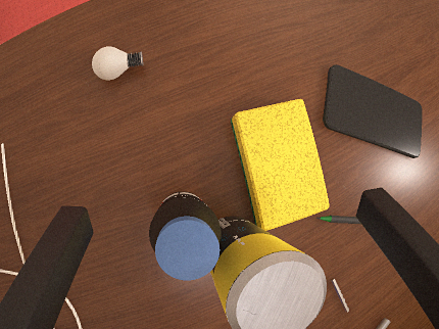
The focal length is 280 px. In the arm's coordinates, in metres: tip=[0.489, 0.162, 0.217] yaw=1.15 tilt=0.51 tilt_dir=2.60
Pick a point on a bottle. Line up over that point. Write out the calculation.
Bottle: pixel (185, 237)
Going straight down, the gripper lands at: (194, 190)
Error right in the picture ≈ -0.013 m
Error up in the picture ≈ -0.016 m
Picture right, in the arm's axes = (cos(yaw), sin(yaw)) = (cos(1.15), sin(1.15)) = (0.408, 0.913)
Picture up, in the arm's axes = (-sin(yaw), cos(yaw)) = (-0.913, 0.408)
Move = error right × picture right + error up × picture up = -0.013 × (0.408, 0.913) + (-0.016) × (-0.913, 0.408) = (0.009, -0.018) m
Goal = tip + move = (0.489, 0.162) + (0.009, -0.018) = (0.498, 0.144) m
Length of the move = √(0.009² + (-0.018)²) = 0.02012 m
Lined up before the move (within 0.02 m)? 0.02012 ≥ 0.02, so no
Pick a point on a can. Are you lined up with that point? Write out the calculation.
Can: pixel (266, 283)
Going straight down, the gripper lands at: (194, 190)
Error right in the picture ≈ 0.023 m
Error up in the picture ≈ -0.039 m
Picture right, in the arm's axes = (cos(yaw), sin(yaw)) = (cos(1.15), sin(1.15)) = (0.408, 0.913)
Picture up, in the arm's axes = (-sin(yaw), cos(yaw)) = (-0.913, 0.408)
Move = error right × picture right + error up × picture up = 0.023 × (0.408, 0.913) + (-0.039) × (-0.913, 0.408) = (0.045, 0.005) m
Goal = tip + move = (0.489, 0.162) + (0.045, 0.005) = (0.534, 0.167) m
Length of the move = √(0.045² + 0.005²) = 0.045 m
Lined up (within 0.02 m)? 0.045 ≥ 0.02, so no
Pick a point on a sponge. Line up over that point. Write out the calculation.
Sponge: pixel (280, 163)
Going straight down, the gripper lands at: (194, 190)
Error right in the picture ≈ 0.074 m
Error up in the picture ≈ 0.019 m
Picture right, in the arm's axes = (cos(yaw), sin(yaw)) = (cos(1.15), sin(1.15)) = (0.408, 0.913)
Picture up, in the arm's axes = (-sin(yaw), cos(yaw)) = (-0.913, 0.408)
Move = error right × picture right + error up × picture up = 0.074 × (0.408, 0.913) + 0.019 × (-0.913, 0.408) = (0.013, 0.075) m
Goal = tip + move = (0.489, 0.162) + (0.013, 0.075) = (0.502, 0.237) m
Length of the move = √(0.013² + 0.075²) = 0.076 m
Lined up before the move (within 0.02 m)? 0.076 ≥ 0.02, so no
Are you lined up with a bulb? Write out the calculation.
Bulb: pixel (113, 62)
Going straight down, the gripper lands at: (194, 190)
Error right in the picture ≈ -0.069 m
Error up in the picture ≈ 0.113 m
Picture right, in the arm's axes = (cos(yaw), sin(yaw)) = (cos(1.15), sin(1.15)) = (0.408, 0.913)
Picture up, in the arm's axes = (-sin(yaw), cos(yaw)) = (-0.913, 0.408)
Move = error right × picture right + error up × picture up = -0.069 × (0.408, 0.913) + 0.113 × (-0.913, 0.408) = (-0.131, -0.017) m
Goal = tip + move = (0.489, 0.162) + (-0.131, -0.017) = (0.358, 0.145) m
Length of the move = √((-0.131)² + (-0.017)²) = 0.132 m
Lined up (within 0.02 m)? 0.132 ≥ 0.02, so no
